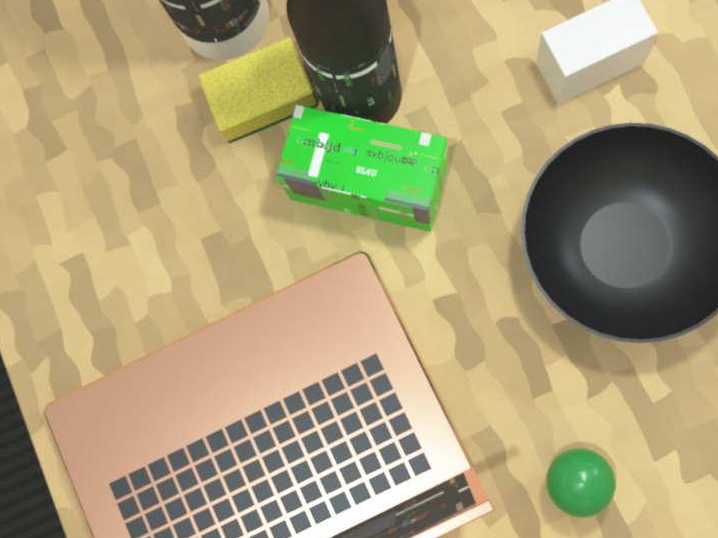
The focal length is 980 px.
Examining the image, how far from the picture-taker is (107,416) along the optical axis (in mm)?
874

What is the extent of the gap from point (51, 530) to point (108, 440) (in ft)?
3.197

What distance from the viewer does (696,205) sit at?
847mm

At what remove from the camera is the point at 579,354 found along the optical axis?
0.852 m

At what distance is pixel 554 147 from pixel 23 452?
1258 millimetres

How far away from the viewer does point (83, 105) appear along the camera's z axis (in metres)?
0.948

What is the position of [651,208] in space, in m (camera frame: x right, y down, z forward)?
(0.260, -0.054, 0.865)

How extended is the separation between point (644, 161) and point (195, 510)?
19.60 inches

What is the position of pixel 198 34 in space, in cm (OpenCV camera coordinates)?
(-14.6, -21.2, 88.8)

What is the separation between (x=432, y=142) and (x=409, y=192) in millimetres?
48

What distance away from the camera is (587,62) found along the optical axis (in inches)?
32.76

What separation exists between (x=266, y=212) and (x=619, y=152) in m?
0.322

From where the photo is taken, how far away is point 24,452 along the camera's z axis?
1767 millimetres

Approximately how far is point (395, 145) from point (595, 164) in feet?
0.590

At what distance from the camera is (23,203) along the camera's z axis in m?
0.936

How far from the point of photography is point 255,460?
85.1cm

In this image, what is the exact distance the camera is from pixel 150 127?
93.6cm

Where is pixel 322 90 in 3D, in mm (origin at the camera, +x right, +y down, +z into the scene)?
(-31, -152, 831)
